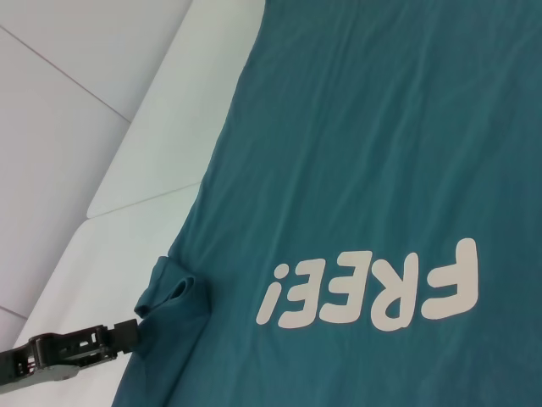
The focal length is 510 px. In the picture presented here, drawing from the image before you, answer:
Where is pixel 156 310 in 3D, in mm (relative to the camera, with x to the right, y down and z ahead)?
(-105, 92, 452)

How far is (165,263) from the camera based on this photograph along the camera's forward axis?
533 millimetres

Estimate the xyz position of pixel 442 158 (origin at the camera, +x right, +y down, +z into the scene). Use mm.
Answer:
(114, -32, 352)

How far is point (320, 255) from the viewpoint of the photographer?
38.7cm

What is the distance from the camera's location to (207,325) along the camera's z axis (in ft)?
1.45

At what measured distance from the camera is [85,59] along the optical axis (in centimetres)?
89.6

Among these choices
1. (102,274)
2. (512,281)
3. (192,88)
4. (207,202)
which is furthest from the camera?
(192,88)

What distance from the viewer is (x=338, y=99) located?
48.3 cm

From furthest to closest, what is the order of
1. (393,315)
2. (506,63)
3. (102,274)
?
(102,274)
(506,63)
(393,315)

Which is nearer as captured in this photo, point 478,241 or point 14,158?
point 478,241

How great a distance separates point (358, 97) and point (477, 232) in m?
0.20

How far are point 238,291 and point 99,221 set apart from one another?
419 mm

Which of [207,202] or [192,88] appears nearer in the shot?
[207,202]

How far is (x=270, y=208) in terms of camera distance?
46.8 centimetres

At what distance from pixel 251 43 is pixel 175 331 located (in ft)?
1.42

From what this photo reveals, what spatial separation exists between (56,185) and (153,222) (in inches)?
11.84

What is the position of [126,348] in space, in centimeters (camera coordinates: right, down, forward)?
(-12.5, 12.0, 43.3)

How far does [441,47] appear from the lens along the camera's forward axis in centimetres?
41.5

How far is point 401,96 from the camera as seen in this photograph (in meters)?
0.42

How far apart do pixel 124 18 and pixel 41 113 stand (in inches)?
9.66

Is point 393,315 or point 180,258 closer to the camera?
point 393,315

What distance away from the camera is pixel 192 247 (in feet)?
1.73

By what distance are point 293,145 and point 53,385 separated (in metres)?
0.39
